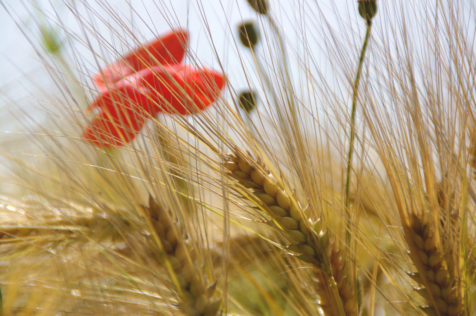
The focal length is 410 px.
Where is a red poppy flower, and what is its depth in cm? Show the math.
Pixel: (148, 92)
Opposite edges: (84, 132), (211, 69)
Size in pixels = √((211 - 84)² + (132 - 69)²) = 142 px
Real size ≈ 6.4 cm
Depth = focal length × real size / size in pixels = 410 × 6.4 / 142 = 18.5 cm
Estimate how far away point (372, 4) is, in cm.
20.3
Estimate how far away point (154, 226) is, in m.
0.155
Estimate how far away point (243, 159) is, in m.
0.175
